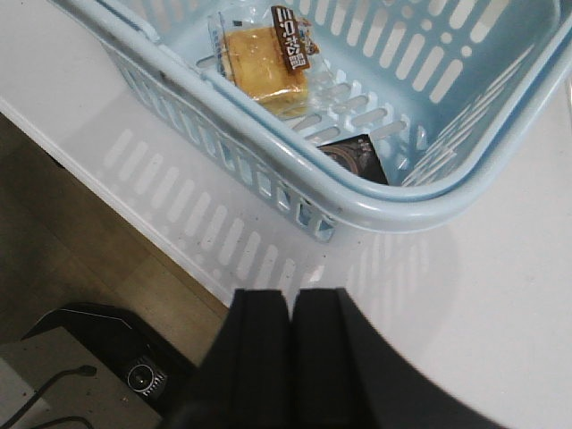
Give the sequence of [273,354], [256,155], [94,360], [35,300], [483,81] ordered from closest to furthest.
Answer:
1. [273,354]
2. [256,155]
3. [483,81]
4. [94,360]
5. [35,300]

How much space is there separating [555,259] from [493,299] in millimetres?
71

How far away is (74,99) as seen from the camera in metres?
0.413

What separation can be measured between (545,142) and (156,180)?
0.371 meters

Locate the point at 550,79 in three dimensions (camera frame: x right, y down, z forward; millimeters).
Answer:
(136, -63, 226)

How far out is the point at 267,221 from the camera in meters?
0.385

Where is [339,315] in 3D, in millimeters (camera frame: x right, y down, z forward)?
(13, 26, 102)

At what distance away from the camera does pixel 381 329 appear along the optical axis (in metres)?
0.360

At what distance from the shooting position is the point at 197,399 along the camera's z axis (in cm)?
7.3

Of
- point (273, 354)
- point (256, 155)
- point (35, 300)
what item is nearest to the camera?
point (273, 354)

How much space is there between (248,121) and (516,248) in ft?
0.976

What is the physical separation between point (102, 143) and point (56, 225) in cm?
88.9

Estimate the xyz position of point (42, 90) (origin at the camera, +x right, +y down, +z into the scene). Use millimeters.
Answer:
(-225, -106, 414)

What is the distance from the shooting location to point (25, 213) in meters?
1.175

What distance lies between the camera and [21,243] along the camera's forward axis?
1.146 meters

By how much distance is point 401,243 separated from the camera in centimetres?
38.6

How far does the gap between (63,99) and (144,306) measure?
0.794m

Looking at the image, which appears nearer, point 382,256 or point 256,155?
point 256,155

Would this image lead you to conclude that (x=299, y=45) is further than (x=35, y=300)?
No

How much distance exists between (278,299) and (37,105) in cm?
39.3

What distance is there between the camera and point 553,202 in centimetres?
40.9

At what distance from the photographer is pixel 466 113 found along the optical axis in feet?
1.069

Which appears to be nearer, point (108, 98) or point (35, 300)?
point (108, 98)
